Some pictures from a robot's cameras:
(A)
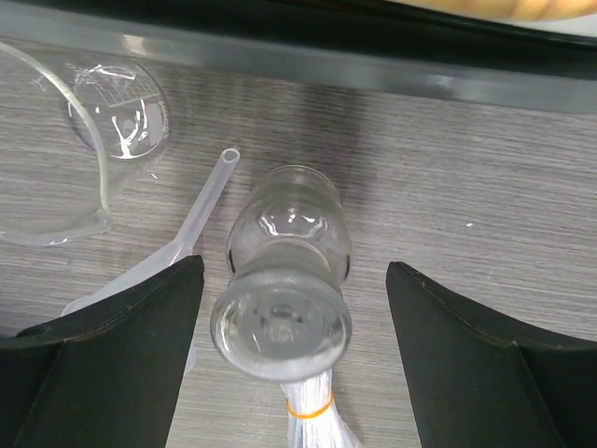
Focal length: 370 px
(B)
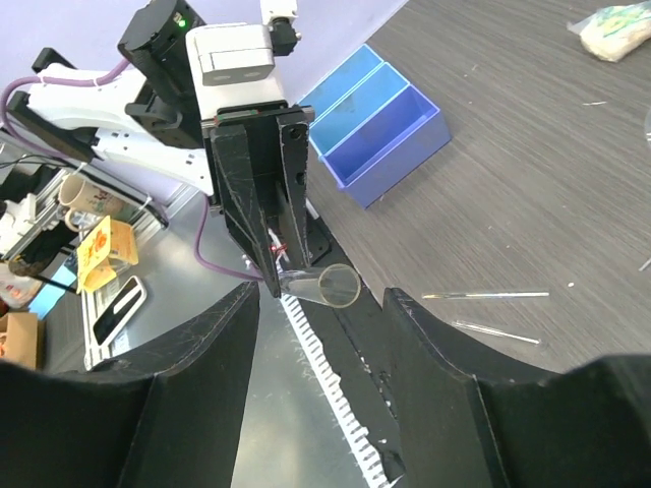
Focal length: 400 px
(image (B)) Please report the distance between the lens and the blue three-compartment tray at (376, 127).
59.4 cm.
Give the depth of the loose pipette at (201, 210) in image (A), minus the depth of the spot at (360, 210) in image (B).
-44.7 cm.
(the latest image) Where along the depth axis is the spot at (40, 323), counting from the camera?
270.8 cm.
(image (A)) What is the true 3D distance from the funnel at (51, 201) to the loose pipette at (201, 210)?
7.7 cm.
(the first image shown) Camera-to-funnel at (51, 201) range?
18.0 cm.
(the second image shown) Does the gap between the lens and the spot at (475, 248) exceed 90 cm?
No.
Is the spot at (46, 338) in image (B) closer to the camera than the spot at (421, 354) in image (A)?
No.
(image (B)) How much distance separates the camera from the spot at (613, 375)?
3.3 cm.
